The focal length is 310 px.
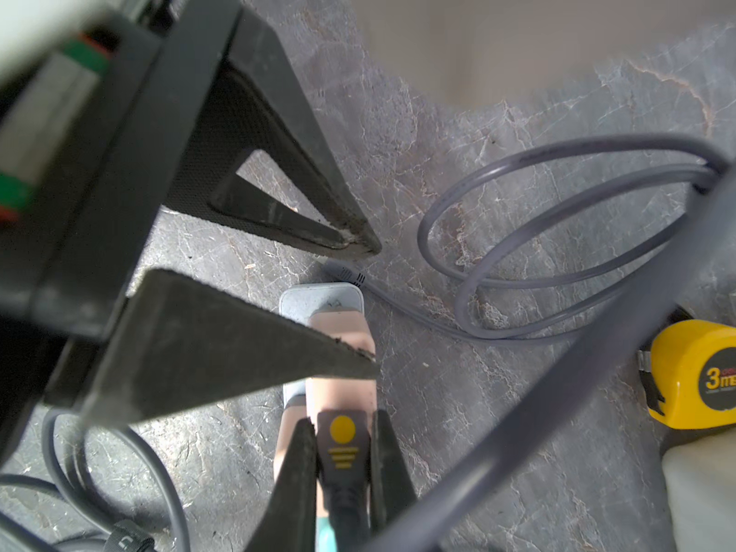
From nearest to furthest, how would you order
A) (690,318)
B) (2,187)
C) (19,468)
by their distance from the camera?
(2,187) → (19,468) → (690,318)

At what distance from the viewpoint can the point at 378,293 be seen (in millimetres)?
186

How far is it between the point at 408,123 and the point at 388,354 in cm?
13.0

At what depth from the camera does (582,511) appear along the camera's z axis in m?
0.219

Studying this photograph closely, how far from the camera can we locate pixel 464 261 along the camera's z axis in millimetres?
196

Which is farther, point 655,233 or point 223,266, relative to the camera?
point 655,233

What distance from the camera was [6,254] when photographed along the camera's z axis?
0.108 feet

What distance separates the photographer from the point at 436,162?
18.9 centimetres

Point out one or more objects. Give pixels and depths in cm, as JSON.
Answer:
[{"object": "pale blue-grey power strip", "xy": [321, 296], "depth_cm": 15.6}]

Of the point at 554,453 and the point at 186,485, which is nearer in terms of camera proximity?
the point at 186,485

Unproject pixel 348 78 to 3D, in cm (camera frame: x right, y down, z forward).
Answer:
(-1.2, -10.8, 17.8)

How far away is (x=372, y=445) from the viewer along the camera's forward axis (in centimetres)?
7.9

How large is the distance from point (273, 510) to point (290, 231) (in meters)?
0.081

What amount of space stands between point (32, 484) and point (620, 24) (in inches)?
16.84

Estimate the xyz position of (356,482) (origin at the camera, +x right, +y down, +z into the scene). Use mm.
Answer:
(-3, 43, 71)

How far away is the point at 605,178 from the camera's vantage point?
8.10 inches

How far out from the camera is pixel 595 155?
204 mm

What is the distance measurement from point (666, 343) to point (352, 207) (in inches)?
8.32
